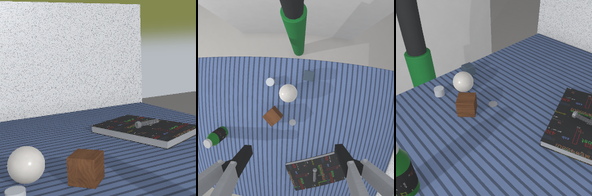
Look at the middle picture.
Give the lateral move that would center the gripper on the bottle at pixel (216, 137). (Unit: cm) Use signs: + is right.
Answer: -27.3
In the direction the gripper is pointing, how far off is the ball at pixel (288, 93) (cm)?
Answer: 26.4
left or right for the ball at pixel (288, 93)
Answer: left
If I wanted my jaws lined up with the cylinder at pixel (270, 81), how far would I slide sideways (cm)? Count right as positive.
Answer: -8.4
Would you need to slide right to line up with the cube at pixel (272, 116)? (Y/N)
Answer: N
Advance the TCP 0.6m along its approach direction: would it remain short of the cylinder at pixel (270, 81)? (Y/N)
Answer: N
